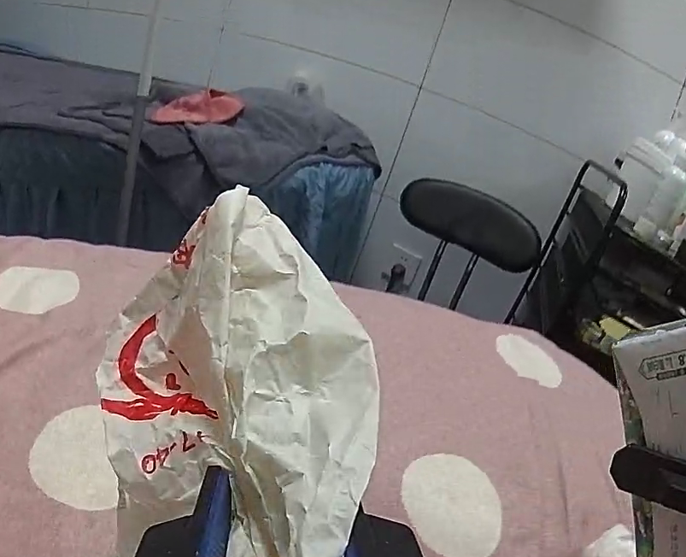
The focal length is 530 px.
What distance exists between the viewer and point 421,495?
0.893 ft

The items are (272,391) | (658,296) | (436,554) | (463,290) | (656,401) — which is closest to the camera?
(272,391)

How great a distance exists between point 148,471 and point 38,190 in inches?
33.98

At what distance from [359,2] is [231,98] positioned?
24.78 inches

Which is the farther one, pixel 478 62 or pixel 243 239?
pixel 478 62

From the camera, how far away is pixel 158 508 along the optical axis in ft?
0.374

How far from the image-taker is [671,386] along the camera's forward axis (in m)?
0.162

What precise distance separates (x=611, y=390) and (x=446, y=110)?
3.132 ft

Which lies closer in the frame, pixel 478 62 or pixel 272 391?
pixel 272 391

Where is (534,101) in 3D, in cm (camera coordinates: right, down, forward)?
(46.4, -43.3, 116.1)

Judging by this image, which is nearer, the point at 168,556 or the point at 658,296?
the point at 168,556

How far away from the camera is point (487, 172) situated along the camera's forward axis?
1252 millimetres

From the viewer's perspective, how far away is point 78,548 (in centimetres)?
18.5

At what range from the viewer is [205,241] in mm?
136

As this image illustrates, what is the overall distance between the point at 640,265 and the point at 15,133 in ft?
3.545

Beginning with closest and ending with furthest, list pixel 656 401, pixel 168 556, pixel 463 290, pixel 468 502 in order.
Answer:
pixel 168 556, pixel 656 401, pixel 468 502, pixel 463 290

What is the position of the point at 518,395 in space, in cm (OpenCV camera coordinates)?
(13.4, 8.4, 37.3)

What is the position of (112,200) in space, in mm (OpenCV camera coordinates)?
(-348, -128, 747)

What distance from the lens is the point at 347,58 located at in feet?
4.236

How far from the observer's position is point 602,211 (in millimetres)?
842

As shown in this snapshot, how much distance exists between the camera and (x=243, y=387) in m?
0.114

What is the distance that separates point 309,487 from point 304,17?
55.64 inches

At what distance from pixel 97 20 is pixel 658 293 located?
1.774m
